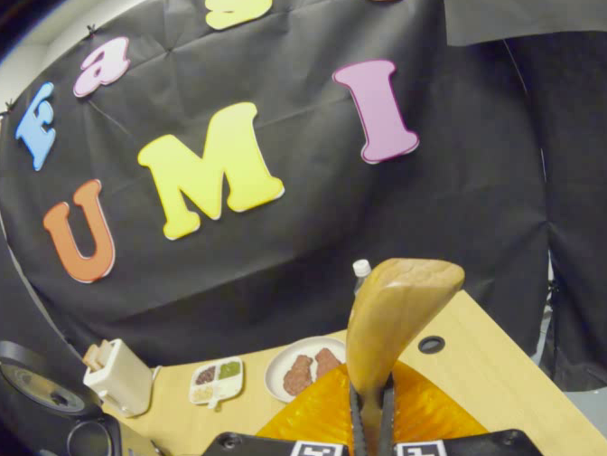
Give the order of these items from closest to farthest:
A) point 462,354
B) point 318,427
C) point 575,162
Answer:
point 318,427, point 462,354, point 575,162

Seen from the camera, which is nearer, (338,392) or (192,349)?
(338,392)

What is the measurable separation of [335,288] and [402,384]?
69.0cm

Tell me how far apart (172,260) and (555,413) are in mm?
930

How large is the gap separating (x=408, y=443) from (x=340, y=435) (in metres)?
0.024

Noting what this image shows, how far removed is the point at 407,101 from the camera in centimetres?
65.9

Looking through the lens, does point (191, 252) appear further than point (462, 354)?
Yes

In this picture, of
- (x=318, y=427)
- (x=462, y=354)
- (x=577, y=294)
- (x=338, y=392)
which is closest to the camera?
(x=318, y=427)

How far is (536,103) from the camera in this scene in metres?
0.544

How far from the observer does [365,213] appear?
0.739 m

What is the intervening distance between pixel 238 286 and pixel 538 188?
0.931 m

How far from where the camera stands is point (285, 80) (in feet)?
2.218

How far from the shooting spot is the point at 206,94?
68.5 centimetres

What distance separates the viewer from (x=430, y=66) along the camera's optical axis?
63.0cm

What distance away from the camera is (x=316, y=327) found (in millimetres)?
806

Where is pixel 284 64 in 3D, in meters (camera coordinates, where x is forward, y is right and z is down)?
(0.665, -0.076, -0.493)

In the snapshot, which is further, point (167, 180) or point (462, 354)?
point (167, 180)

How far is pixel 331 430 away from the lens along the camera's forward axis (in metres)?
0.074

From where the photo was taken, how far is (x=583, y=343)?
0.550 meters

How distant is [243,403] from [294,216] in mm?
518

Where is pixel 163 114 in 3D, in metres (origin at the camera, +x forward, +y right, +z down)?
(0.690, -0.414, -0.360)

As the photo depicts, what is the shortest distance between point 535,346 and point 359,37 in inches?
54.90

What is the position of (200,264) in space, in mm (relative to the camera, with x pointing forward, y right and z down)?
(764, -287, 108)
